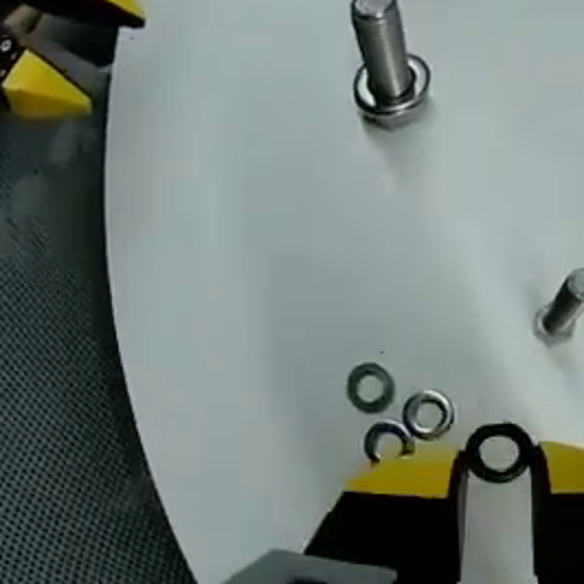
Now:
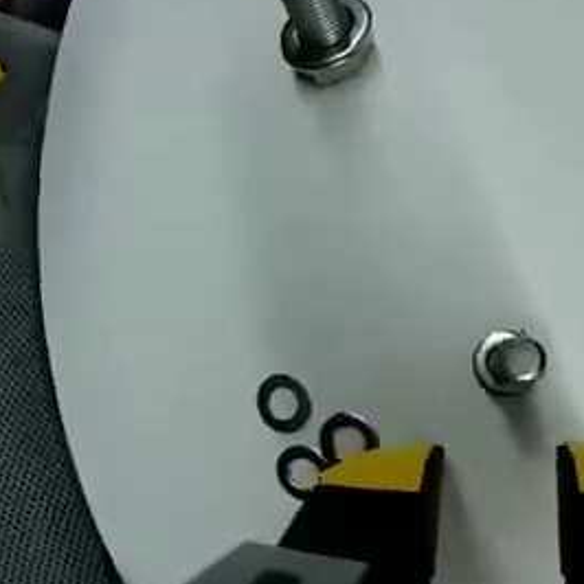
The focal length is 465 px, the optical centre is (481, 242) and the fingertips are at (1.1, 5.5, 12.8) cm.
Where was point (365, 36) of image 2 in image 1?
[425, 89]
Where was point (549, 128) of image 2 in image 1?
[572, 163]
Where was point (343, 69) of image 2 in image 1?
[407, 116]
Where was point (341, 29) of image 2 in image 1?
[406, 83]
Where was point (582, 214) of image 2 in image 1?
out of view
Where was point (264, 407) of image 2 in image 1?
[353, 392]
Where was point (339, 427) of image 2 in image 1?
[420, 404]
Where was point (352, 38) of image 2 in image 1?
[415, 90]
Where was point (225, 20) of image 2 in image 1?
[288, 67]
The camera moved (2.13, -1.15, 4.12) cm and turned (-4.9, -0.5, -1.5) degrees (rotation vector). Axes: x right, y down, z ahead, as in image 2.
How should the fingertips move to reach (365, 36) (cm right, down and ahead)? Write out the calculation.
In image 1: (425, 89)
Lens distortion: too large to triangulate
Estimated depth ≈ 15.6 cm
Right of the camera ≈ -4.3 cm
Down from the camera ≈ -7.7 cm
From the fingertips = (right, down, depth) - fingertips = (-4.3, -7.7, 15.6) - (1.1, 5.5, 12.8) = (-5.4, -13.2, 2.8) cm
Would the fingertips close on that exact spot? no
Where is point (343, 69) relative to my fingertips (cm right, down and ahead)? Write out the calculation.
In image 1: (407, 116)
Lens distortion: too large to triangulate
Estimated depth ≈ 16.1 cm
Right of the camera ≈ -5.2 cm
Down from the camera ≈ -6.6 cm
From the fingertips = (right, down, depth) - fingertips = (-5.2, -6.6, 16.1) - (1.1, 5.5, 12.8) = (-6.3, -12.1, 3.3) cm
Would the fingertips close on that exact spot? no
